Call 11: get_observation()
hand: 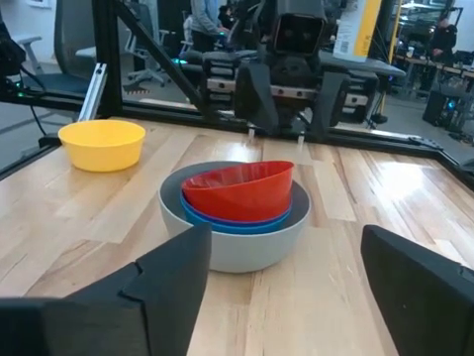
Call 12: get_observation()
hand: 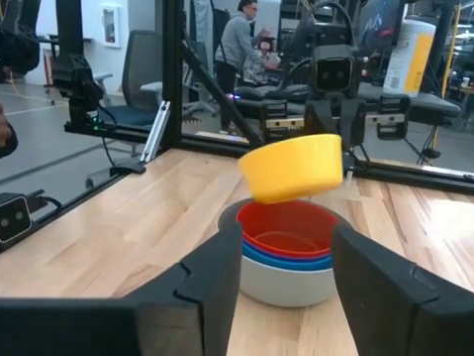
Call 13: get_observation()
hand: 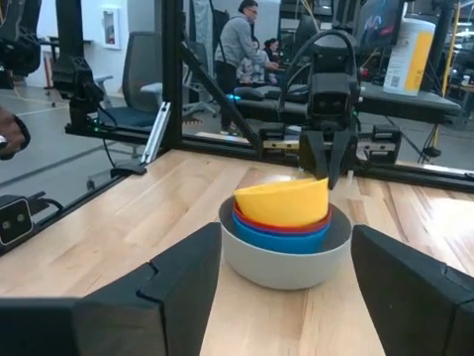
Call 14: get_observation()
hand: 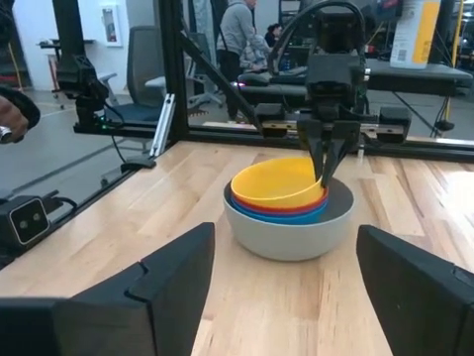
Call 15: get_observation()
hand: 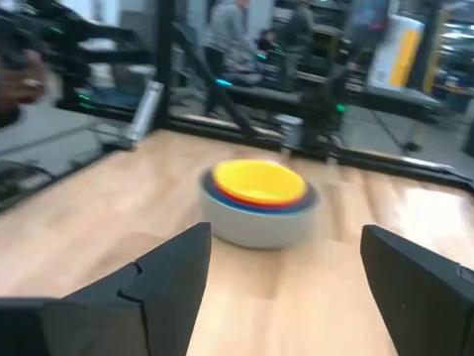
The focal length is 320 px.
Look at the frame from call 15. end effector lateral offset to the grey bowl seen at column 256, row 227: Left by 1.7 cm.
